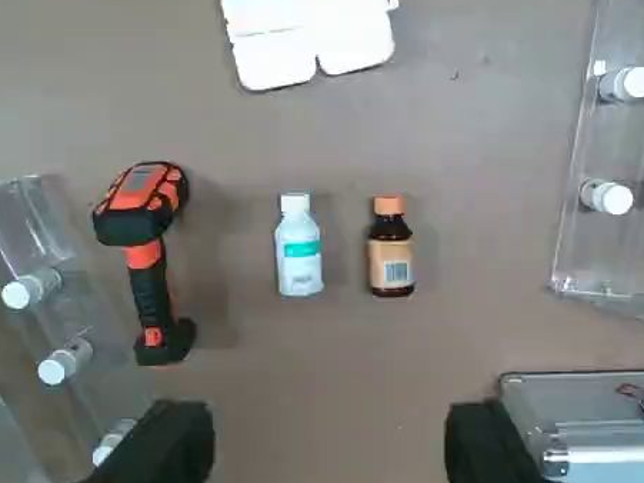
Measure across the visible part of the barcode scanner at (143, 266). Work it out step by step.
True size ~ 20.0 cm
Edges: (139, 162), (147, 365)
Apparent size = sqrt((147 - 139)**2 + (365 - 162)**2) = 203 px
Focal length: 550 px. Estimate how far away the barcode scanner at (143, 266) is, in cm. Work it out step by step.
Distance from the camera = focal length * true size / apparent size = 550 * 20.0 / 203 = 54.2 cm
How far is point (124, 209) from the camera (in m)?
0.487
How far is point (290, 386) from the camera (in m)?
0.618
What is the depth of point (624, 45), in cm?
54.0
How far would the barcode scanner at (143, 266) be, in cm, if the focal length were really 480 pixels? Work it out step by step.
Distance from the camera = focal length * true size / apparent size = 480 * 20.0 / 203 = 47.3 cm
